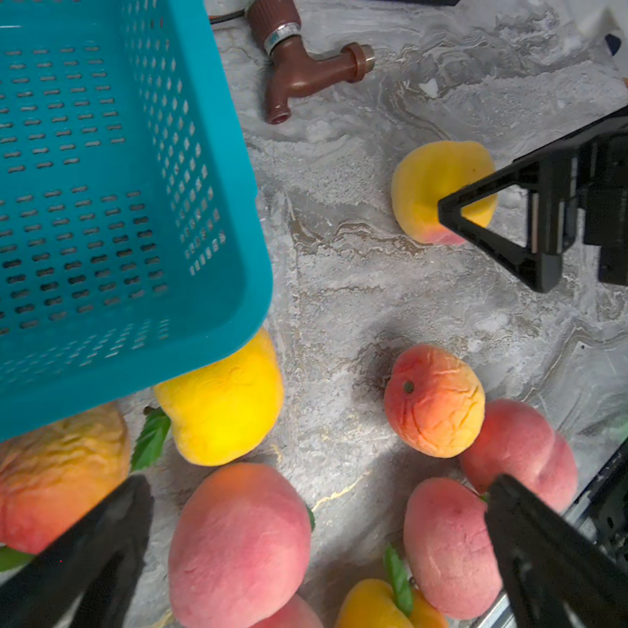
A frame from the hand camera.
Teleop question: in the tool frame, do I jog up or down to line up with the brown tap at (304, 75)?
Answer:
Up
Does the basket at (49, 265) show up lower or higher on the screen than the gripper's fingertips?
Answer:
Higher
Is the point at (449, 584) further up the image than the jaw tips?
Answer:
No
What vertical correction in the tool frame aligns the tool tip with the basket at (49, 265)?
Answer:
Up: 0.006 metres
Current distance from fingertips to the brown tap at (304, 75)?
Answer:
Around 0.272 metres
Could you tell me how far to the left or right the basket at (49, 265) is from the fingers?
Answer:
Left: 0.169 metres
